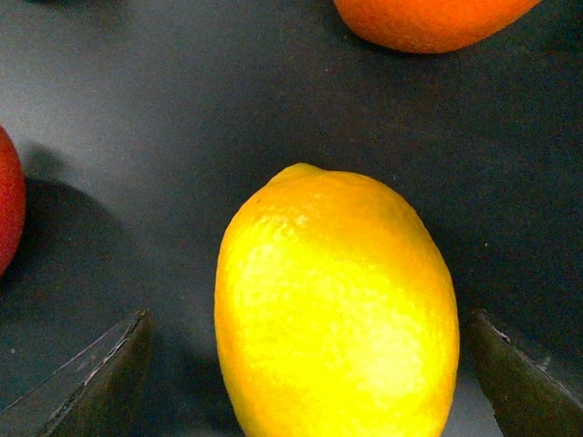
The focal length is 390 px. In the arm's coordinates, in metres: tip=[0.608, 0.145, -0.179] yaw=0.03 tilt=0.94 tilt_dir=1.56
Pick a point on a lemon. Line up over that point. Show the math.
Lemon: at (337, 315)
Spot straight below the gripper: (304, 322)
Error right in the image ≈ 0.004 m
Error up in the image ≈ -0.002 m
Image right, in the arm's axes = (cos(yaw), sin(yaw)) = (cos(0.03), sin(0.03)) = (1.000, 0.030)
Image up, in the arm's axes = (-sin(yaw), cos(yaw)) = (-0.030, 1.000)
Move = error right * image right + error up * image up = 0.004 * (1.000, 0.030) + (-0.002) * (-0.030, 1.000) = (0.004, -0.002) m
Target = tip + move = (0.608, 0.145) + (0.004, -0.002) = (0.612, 0.143) m
Distance to move = sqrt(0.004^2 + (-0.002)^2) = 0.004 m
Already lined up (within 0.02 m)? 0.004 < 0.02, so yes
